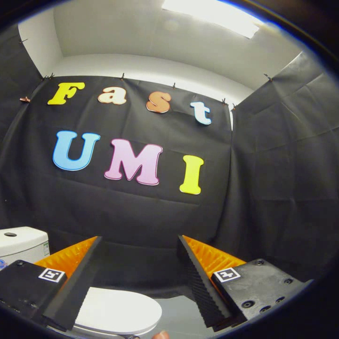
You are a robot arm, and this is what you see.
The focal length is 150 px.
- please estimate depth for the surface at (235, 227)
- 90.8 centimetres
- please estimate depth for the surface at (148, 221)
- 89.8 centimetres
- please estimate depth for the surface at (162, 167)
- 99.6 centimetres
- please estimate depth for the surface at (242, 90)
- 190.4 centimetres
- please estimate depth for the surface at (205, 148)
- 112.3 centimetres
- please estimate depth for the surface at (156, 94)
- 113.6 centimetres
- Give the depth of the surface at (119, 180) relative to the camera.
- 89.9 centimetres
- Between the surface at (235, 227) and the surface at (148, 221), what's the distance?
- 60.1 centimetres
